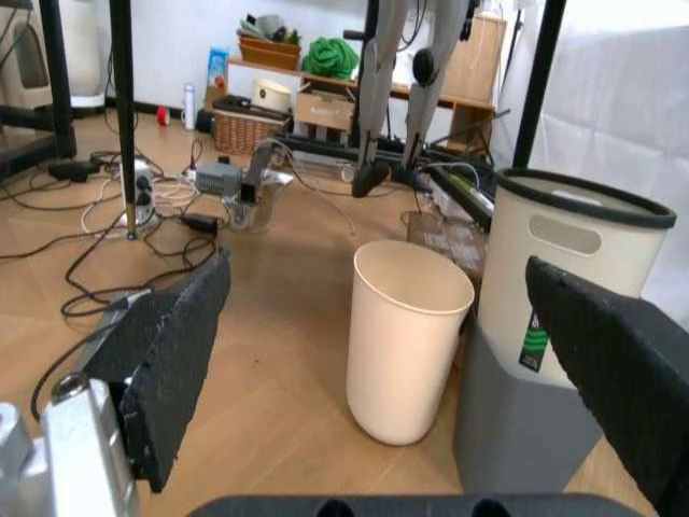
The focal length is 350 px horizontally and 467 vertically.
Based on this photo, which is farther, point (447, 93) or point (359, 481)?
point (447, 93)

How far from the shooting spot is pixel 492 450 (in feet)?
1.82

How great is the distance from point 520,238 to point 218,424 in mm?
579

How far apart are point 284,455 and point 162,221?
910 mm

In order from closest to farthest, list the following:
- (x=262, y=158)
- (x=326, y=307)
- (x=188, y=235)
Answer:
(x=326, y=307), (x=188, y=235), (x=262, y=158)

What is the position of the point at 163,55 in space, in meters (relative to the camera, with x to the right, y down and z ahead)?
(-1.263, -1.067, 2.425)

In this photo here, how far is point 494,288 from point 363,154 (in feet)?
2.62

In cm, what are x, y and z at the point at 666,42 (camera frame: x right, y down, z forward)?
(119.8, -59.5, 128.1)

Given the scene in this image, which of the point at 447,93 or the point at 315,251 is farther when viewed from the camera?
the point at 447,93

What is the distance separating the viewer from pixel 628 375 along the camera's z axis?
7.9cm

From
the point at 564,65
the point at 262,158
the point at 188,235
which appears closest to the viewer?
the point at 188,235

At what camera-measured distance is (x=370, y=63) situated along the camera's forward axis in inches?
45.45

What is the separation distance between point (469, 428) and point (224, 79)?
2.27 metres

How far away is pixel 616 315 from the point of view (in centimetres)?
8.1

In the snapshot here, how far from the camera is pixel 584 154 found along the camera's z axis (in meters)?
1.60

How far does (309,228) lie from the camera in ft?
4.67

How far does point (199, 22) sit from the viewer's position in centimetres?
237.8

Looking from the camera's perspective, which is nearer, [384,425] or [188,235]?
[384,425]

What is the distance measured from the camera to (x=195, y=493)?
1.822 feet

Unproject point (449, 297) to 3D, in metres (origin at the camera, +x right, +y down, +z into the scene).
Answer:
(0.216, 0.060, 0.703)

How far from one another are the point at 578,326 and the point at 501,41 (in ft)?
8.56

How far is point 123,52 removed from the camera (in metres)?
0.92

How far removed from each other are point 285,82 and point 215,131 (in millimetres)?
520
